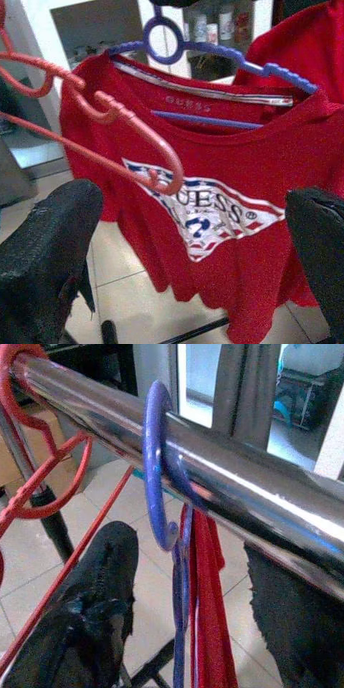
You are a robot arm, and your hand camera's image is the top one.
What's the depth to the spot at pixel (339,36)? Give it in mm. Around 367 mm.
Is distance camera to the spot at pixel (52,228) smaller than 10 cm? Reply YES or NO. YES
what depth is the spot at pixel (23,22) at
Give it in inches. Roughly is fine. 31 in, roughly.
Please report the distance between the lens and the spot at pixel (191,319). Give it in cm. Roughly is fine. The camera is 87 cm from the spot at pixel (191,319).
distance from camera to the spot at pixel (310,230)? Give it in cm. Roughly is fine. I'd estimate 9 cm.
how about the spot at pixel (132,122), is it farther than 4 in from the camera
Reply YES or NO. YES
